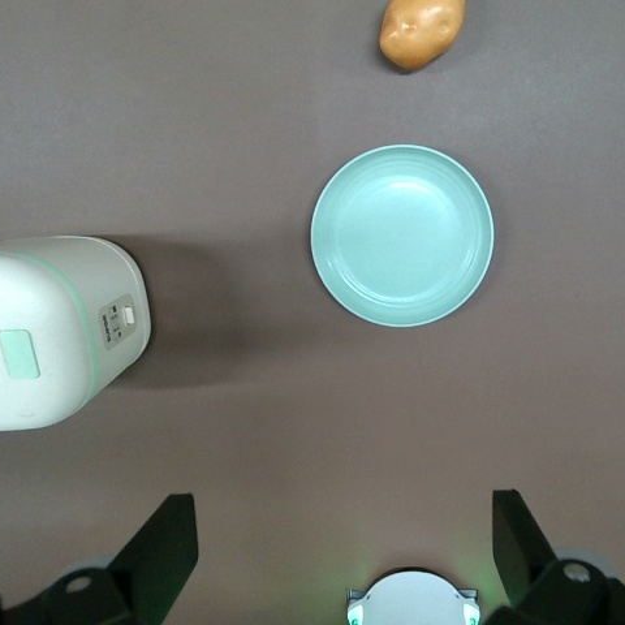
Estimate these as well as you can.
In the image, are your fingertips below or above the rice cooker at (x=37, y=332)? Below
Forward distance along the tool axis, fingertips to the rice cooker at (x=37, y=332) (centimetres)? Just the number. 26.4
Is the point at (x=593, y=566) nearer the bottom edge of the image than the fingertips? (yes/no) Yes
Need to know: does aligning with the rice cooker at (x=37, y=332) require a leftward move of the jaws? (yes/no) Yes
